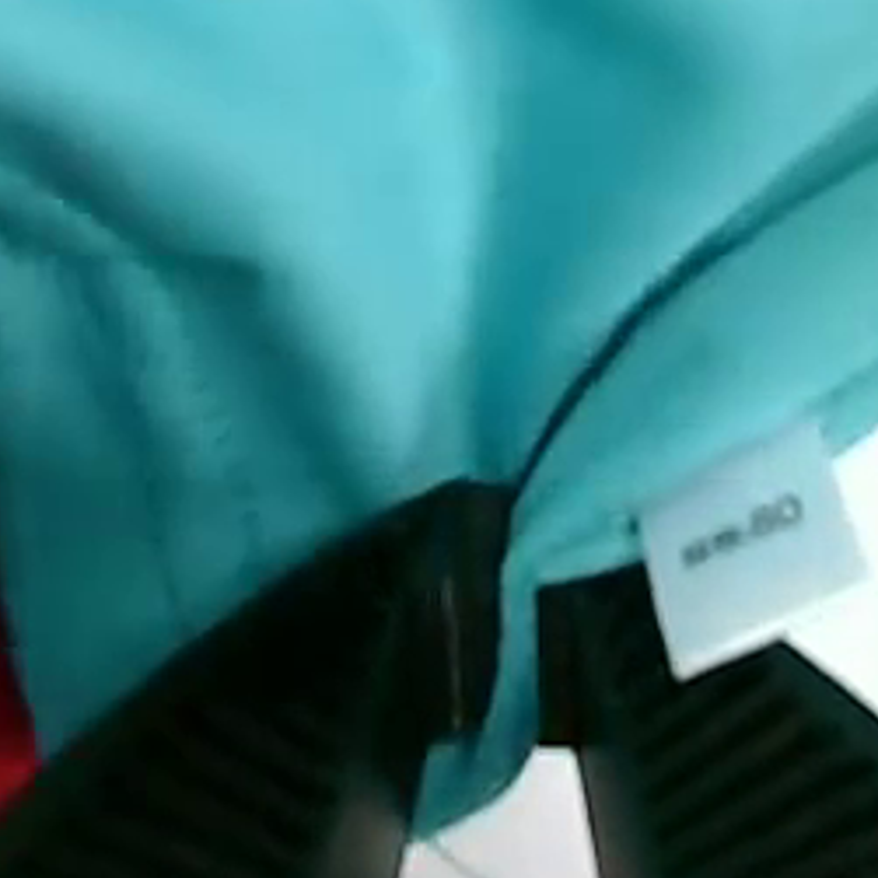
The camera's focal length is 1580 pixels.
| estimated depth of the small white sewn-in label | 4.5 in |
| object width the small white sewn-in label | 0.6 in |
